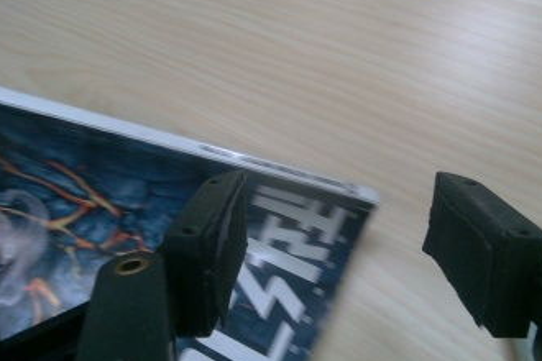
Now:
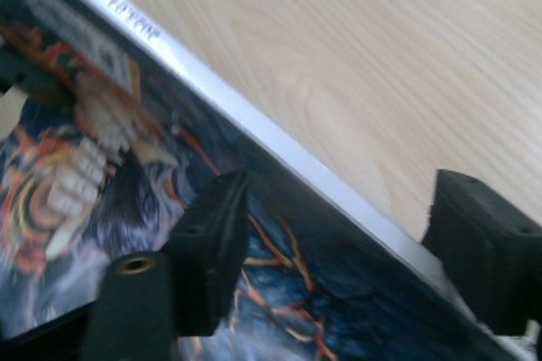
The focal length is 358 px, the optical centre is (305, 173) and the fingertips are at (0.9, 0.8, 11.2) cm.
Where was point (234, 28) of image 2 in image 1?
[30, 76]
